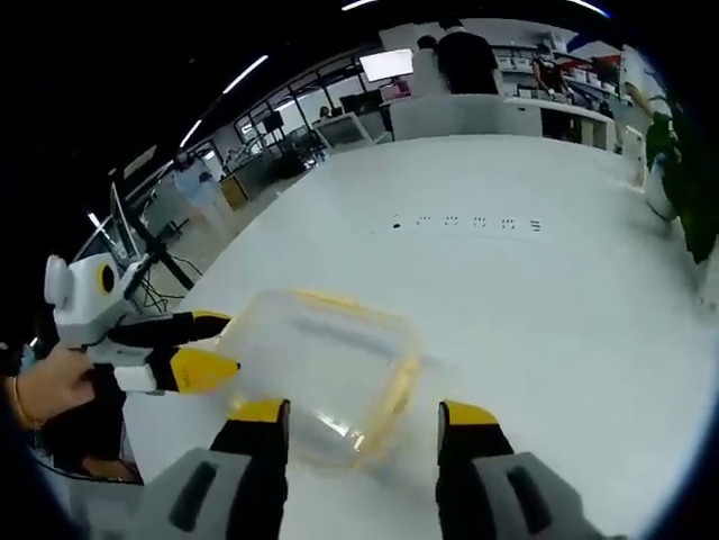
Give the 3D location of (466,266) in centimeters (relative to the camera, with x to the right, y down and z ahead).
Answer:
(12.3, -2.6, 25.6)

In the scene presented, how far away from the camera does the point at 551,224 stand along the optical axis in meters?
0.248

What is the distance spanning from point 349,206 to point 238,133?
19.297ft

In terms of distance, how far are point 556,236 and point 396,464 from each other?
1.054 ft

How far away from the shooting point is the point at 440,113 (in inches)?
25.33

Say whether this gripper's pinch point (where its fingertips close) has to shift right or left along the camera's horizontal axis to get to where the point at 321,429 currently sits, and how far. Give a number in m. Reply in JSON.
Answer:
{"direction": "left", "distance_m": 0.046}

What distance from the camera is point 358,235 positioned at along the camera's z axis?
1.236 ft

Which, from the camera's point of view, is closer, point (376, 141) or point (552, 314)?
point (552, 314)

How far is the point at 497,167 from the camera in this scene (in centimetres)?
41.0

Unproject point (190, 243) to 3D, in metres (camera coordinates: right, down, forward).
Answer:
(-3.078, -0.805, 3.421)

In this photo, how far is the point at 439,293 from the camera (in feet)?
0.801

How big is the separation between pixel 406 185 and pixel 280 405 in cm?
47.6

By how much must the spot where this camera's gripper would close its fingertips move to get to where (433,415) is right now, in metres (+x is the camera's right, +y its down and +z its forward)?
(0.046, 0.046, 0.035)

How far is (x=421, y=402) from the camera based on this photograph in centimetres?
17.4

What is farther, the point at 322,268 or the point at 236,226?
the point at 236,226

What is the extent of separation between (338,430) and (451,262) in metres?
0.218

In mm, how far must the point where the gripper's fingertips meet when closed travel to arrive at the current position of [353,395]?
84

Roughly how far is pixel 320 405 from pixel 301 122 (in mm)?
5601

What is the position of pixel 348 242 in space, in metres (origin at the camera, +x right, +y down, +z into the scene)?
(-0.019, -0.073, 0.373)

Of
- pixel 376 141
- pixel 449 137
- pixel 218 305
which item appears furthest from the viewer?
pixel 376 141

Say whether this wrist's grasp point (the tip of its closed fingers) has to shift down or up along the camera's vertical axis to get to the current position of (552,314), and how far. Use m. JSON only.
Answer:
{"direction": "up", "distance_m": 0.030}

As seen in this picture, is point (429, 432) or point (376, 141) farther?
point (376, 141)

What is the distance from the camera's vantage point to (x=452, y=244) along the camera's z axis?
11.35 inches

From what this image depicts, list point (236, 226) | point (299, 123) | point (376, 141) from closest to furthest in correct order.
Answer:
point (376, 141) → point (236, 226) → point (299, 123)

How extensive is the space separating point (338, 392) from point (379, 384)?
1.53 inches

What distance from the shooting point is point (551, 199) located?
0.926 feet

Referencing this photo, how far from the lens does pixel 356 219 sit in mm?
418
